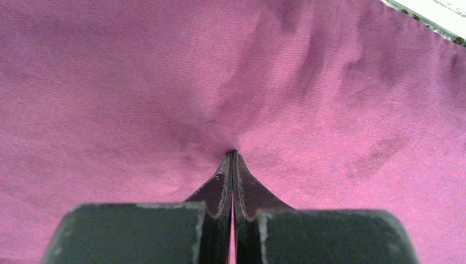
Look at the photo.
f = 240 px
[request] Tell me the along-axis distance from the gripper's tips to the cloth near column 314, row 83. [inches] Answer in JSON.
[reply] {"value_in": 0.8}
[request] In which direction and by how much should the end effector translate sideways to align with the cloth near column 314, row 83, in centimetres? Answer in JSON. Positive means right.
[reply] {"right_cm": 4.5}
